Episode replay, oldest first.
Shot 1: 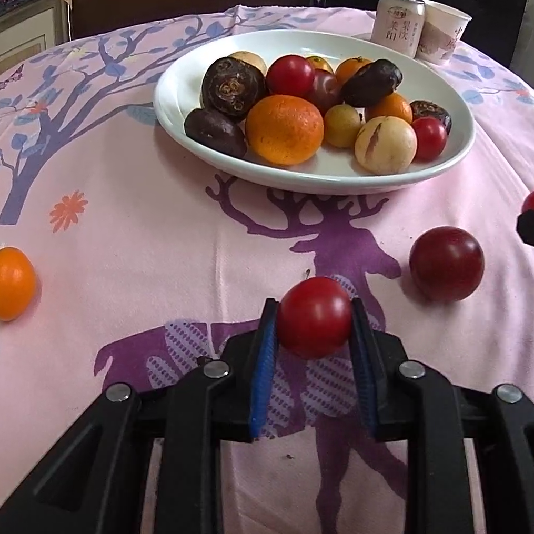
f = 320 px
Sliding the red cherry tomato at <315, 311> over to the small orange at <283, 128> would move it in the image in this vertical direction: up.
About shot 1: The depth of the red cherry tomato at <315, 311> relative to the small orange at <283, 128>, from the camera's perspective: closer.
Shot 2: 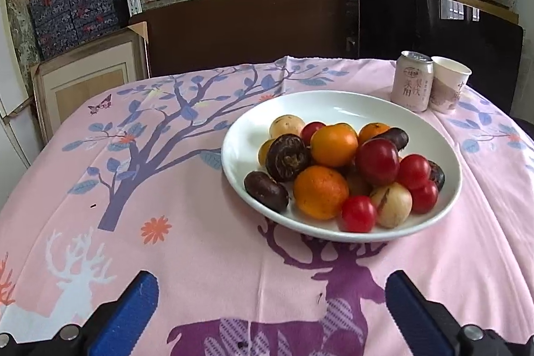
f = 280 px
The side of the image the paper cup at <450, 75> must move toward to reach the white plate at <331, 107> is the left.
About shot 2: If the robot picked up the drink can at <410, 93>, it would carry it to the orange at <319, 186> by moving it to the left in the frame.
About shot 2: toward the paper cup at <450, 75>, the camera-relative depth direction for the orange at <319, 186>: farther
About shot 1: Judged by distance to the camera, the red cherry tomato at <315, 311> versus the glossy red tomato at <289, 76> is closer.
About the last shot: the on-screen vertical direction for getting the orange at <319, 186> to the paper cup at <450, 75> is up
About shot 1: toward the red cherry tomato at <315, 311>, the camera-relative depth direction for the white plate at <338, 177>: closer
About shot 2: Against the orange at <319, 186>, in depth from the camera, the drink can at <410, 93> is farther.
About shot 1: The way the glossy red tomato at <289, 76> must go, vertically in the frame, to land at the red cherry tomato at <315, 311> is down.
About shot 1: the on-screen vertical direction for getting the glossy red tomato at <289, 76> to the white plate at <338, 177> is down
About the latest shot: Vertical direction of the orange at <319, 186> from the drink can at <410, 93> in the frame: down
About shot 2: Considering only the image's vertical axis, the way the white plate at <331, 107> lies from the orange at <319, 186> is up.
